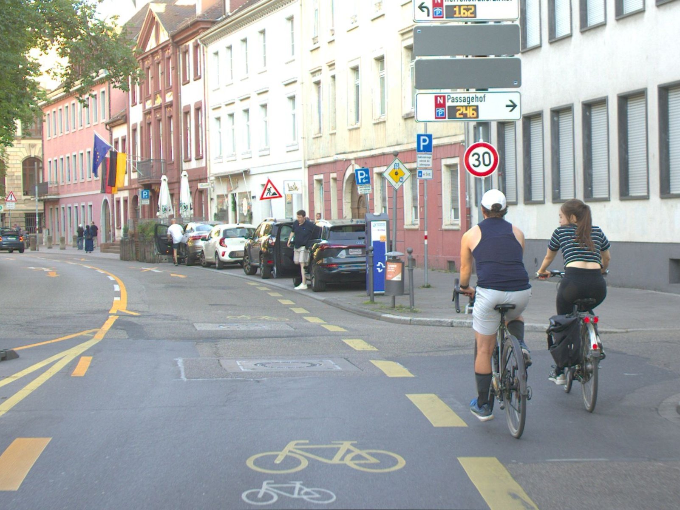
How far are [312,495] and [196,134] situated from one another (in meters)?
66.7

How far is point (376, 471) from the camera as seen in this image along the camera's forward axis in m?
9.01

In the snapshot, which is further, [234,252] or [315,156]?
[315,156]

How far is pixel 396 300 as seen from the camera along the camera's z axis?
27.9m

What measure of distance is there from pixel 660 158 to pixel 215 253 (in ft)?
85.3

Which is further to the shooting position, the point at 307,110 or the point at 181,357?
the point at 307,110

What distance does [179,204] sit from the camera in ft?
216

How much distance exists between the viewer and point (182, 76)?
7642cm

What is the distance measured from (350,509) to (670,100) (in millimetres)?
19905

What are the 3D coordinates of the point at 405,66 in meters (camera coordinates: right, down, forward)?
(1.96, -5.65, 43.85)

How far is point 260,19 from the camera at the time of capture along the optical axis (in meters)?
61.7

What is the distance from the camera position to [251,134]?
6408 centimetres

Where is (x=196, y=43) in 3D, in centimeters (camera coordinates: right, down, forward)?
(-727, -1064, 7364)

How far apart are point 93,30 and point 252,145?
25593 mm

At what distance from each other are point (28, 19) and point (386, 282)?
43.8ft

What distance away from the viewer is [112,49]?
128 feet

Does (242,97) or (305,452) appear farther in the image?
(242,97)

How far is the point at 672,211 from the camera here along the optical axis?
26.5 metres

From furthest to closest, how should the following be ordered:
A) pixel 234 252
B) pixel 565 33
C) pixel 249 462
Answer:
pixel 234 252, pixel 565 33, pixel 249 462

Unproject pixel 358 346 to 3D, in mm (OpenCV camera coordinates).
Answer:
(222, 1094, 17477)

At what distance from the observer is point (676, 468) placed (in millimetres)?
9101

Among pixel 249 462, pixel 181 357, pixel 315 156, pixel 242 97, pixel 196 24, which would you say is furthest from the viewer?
pixel 196 24

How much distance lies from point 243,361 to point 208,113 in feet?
186
